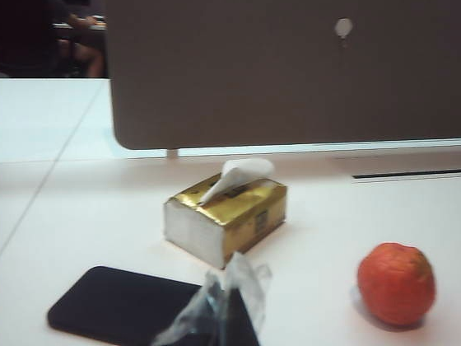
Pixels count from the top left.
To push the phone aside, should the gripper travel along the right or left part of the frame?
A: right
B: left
B: left
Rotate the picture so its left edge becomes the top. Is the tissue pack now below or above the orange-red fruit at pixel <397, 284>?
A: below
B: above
B: above
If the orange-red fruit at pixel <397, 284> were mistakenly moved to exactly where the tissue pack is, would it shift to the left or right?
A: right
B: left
B: left
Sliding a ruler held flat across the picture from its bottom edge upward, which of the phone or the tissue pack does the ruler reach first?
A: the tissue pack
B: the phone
B: the phone
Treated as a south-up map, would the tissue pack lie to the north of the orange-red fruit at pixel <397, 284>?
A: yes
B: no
B: no
